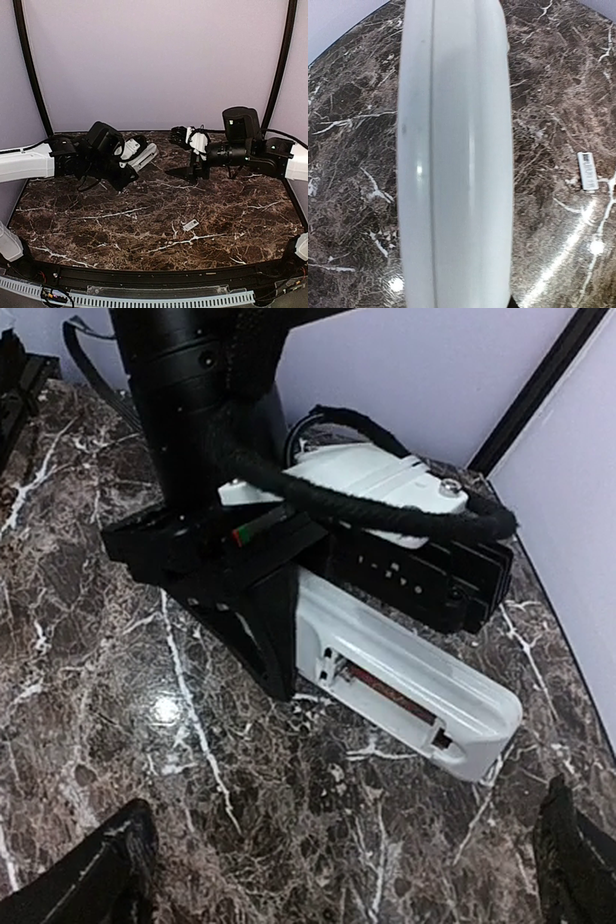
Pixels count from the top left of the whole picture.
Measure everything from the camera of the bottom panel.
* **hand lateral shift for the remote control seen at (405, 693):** right by 2.2 cm
